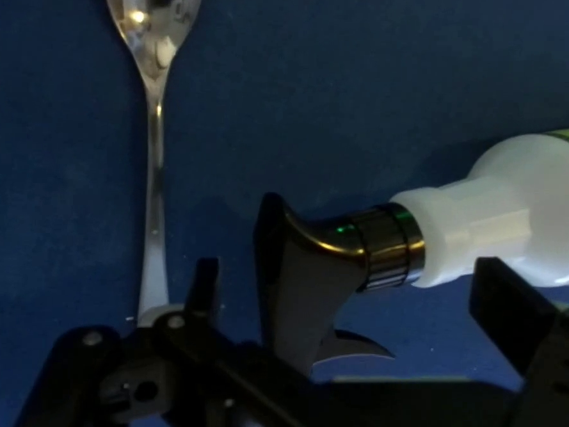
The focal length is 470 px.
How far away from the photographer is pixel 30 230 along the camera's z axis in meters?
0.163

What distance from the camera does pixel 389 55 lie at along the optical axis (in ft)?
0.682

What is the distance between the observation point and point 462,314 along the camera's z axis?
0.256 metres

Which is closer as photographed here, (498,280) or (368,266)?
(498,280)

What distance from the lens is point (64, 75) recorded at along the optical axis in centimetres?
15.9

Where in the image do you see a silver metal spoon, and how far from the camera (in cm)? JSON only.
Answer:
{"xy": [156, 152], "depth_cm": 17.2}

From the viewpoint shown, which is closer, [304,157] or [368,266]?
[368,266]

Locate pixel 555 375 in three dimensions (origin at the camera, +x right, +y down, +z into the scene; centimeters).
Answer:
(5.1, 3.0, 9.1)

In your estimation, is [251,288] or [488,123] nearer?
[251,288]

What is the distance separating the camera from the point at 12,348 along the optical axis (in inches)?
6.63

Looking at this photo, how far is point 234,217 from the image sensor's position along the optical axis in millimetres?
193

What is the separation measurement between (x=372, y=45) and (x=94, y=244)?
14.1cm

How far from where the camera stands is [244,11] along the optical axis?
180 mm

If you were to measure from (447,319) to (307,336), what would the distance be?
0.369 feet

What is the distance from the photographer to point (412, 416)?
8.8 centimetres

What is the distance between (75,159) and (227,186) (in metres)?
0.058

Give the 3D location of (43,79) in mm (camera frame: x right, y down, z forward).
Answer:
(-82, -46, 156)

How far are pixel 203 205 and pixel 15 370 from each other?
0.305 ft

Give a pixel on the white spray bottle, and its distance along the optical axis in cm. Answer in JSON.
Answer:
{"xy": [463, 233], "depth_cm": 18.2}
